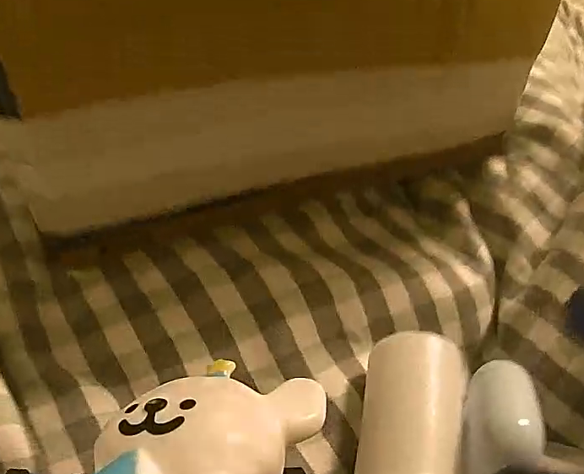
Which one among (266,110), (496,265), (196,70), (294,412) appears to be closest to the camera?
(294,412)

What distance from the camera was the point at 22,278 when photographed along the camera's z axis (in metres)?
0.160

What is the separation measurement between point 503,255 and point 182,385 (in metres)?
0.148

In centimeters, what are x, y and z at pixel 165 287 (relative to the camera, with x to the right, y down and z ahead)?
(-4.1, 1.6, 16.7)

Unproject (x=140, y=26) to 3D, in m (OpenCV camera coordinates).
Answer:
(-0.033, -0.052, 0.115)

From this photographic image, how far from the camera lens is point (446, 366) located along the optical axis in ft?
0.475

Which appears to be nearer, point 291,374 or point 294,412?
point 294,412

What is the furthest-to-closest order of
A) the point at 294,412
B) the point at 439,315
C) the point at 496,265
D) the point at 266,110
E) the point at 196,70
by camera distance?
the point at 496,265, the point at 439,315, the point at 266,110, the point at 196,70, the point at 294,412

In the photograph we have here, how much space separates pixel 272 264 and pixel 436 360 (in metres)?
0.064

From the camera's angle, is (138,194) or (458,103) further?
(458,103)

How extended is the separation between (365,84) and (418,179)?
0.261 ft

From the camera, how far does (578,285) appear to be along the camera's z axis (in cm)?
16.6

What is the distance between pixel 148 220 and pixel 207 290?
1.19 inches

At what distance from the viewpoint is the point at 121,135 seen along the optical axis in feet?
0.447

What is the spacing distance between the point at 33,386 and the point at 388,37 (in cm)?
15.1

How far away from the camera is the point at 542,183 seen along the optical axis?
207 millimetres

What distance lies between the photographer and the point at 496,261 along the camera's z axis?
7.97 inches

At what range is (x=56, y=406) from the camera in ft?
0.433

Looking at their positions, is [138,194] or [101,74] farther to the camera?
[138,194]

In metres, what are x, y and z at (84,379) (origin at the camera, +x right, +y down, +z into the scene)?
(-0.061, 0.042, 0.141)

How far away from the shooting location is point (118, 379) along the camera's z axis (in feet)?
0.475

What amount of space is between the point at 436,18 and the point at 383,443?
0.127 metres

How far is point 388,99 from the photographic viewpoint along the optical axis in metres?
0.171
